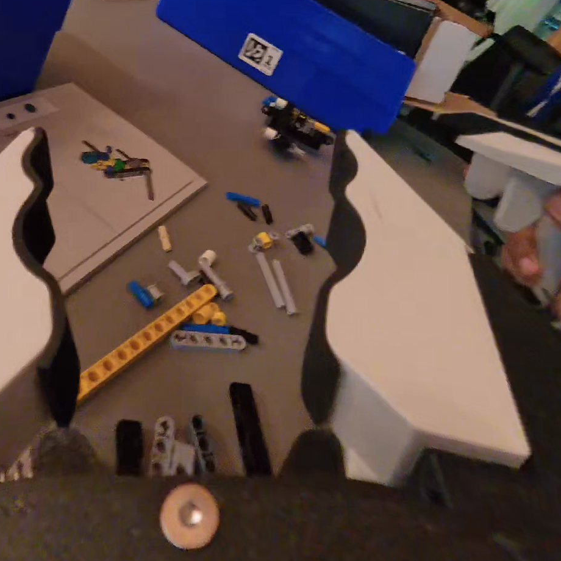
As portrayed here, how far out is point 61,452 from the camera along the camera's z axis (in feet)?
0.198

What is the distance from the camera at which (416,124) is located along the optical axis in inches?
55.16

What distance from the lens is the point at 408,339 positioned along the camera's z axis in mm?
81

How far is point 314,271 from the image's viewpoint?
1.082 feet

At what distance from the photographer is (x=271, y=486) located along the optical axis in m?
0.059

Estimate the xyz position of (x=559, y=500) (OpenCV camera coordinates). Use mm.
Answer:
(30, 23, 68)

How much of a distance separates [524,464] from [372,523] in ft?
0.076

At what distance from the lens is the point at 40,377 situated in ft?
0.223

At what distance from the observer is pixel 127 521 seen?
5.4 centimetres

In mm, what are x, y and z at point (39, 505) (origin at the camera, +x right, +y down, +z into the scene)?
(-25, 23, 53)

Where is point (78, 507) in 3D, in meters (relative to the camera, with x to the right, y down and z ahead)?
(-0.021, 0.023, 0.054)

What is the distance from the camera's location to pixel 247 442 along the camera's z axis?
0.216m

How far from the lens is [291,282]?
310 mm
